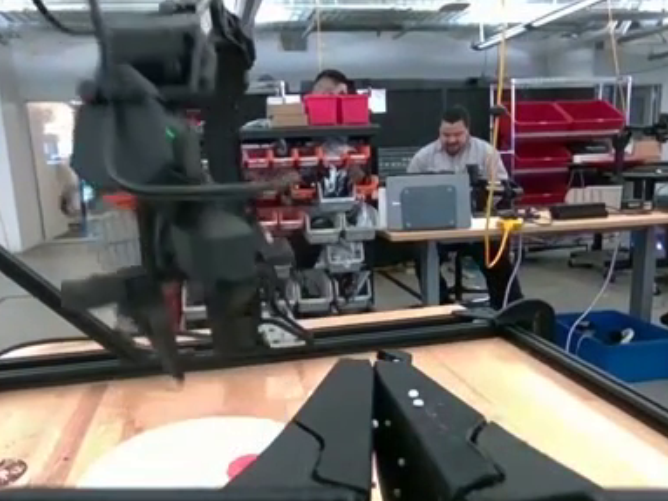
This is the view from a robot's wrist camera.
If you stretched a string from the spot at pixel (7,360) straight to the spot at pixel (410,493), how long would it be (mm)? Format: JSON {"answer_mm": 751}
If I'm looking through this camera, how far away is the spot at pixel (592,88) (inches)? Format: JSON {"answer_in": 197.6}
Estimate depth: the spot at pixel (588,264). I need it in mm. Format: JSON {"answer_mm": 4230}
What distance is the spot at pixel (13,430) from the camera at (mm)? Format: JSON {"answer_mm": 557}
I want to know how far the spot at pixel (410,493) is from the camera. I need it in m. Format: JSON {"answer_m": 0.076}
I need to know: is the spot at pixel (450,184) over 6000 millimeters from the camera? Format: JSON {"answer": false}
